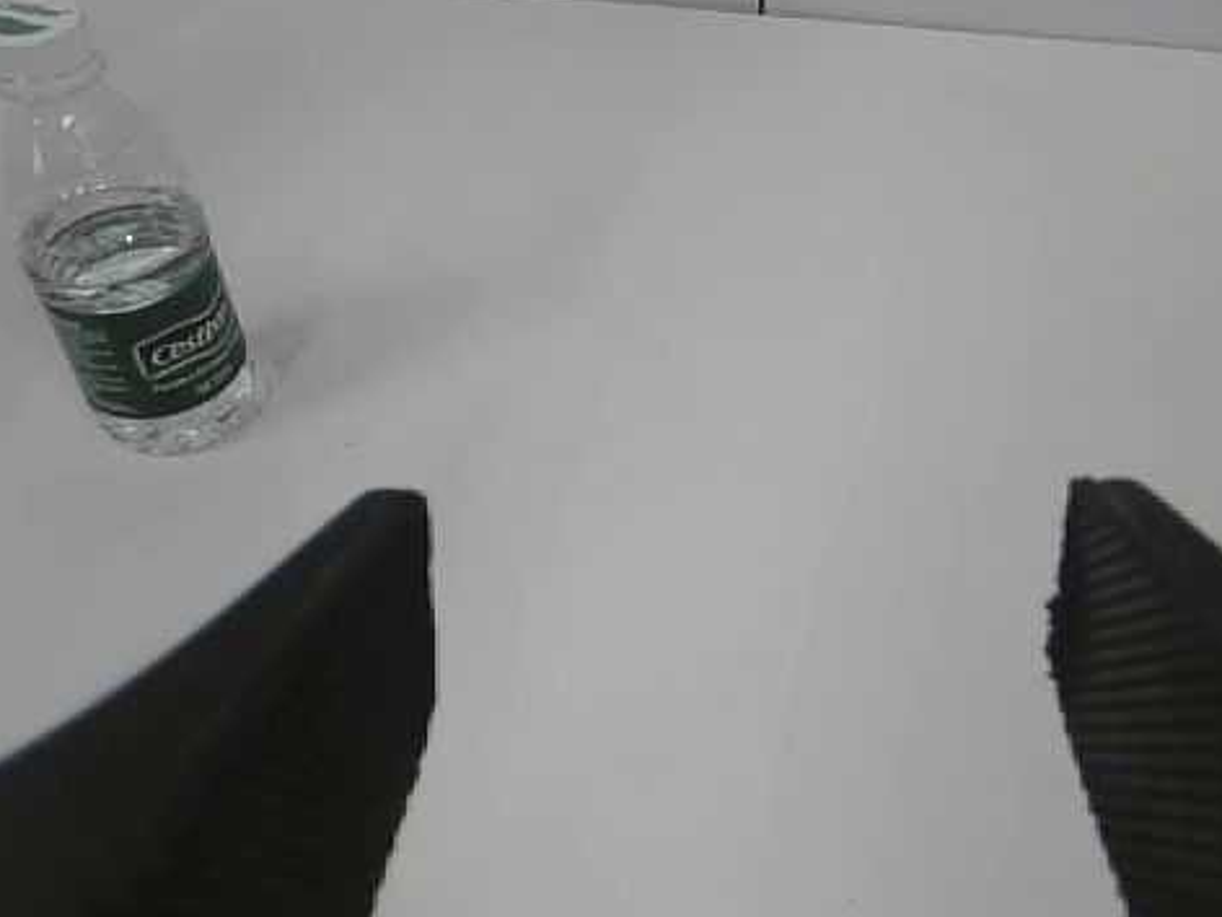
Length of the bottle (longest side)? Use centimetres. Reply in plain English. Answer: 17 centimetres or so.
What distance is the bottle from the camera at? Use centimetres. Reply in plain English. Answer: 42 centimetres.
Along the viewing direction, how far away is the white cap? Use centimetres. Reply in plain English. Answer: I'd say 38 centimetres.
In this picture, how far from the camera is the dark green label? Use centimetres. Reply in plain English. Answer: It's 45 centimetres away.
